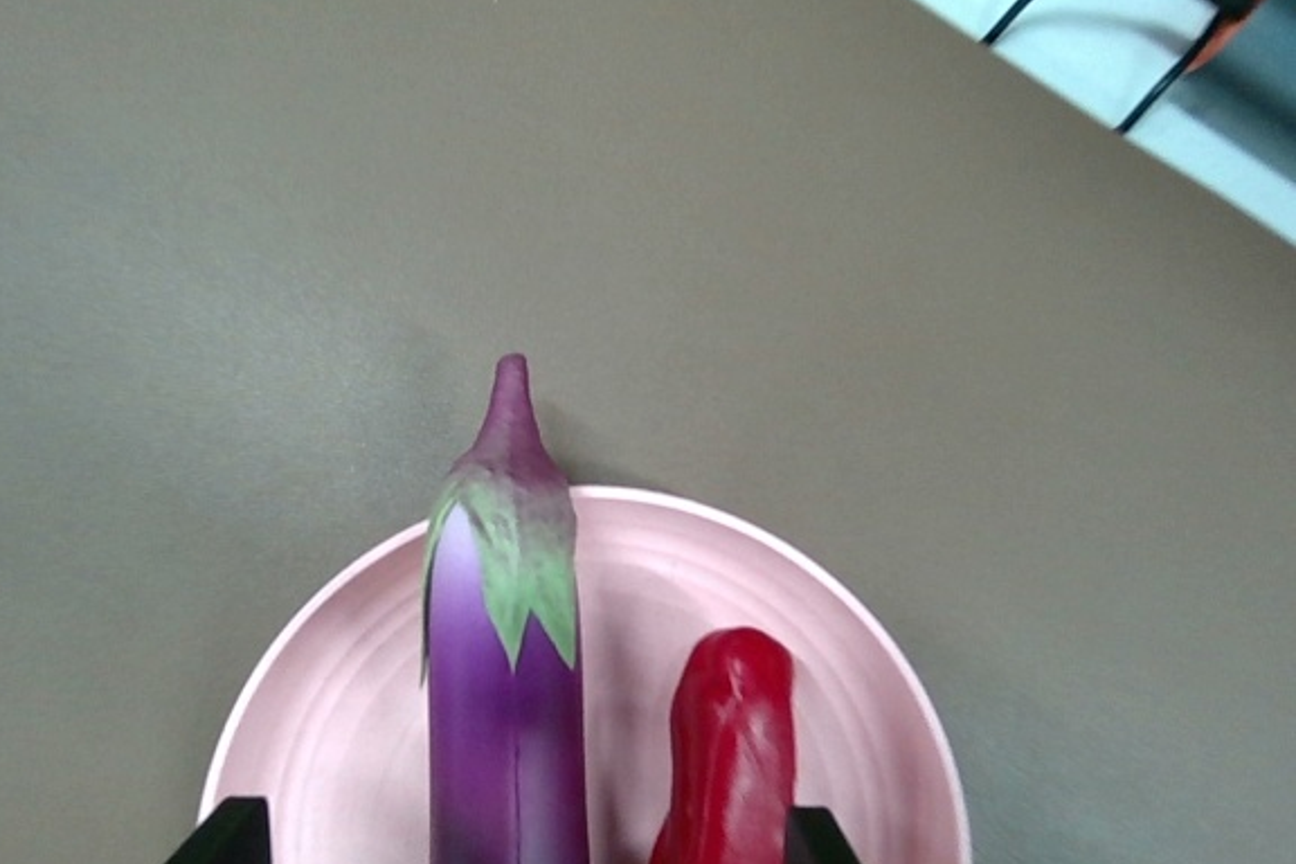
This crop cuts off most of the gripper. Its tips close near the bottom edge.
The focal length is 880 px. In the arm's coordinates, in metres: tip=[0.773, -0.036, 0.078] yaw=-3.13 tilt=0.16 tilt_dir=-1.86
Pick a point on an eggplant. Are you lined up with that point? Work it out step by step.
Eggplant: at (509, 786)
Going straight down, the gripper lands at: (530, 823)
Error right in the image ≈ -0.005 m
Error up in the image ≈ 0.008 m
Image right, in the arm's axes = (cos(yaw), sin(yaw)) = (cos(-3.13), sin(-3.13)) = (-1.000, -0.012)
Image up, in the arm's axes = (-sin(yaw), cos(yaw)) = (0.012, -1.000)
Move = error right · image right + error up · image up = -0.005 · (-1.000, -0.012) + 0.008 · (0.012, -1.000) = (0.005, -0.008) m
New position = tip + move = (0.773, -0.036) + (0.005, -0.008) = (0.778, -0.044) m
Length of the move = √(0.005² + (-0.008)²) = 0.009 m
Lined up (within 0.02 m)? 0.009 < 0.02, so yes
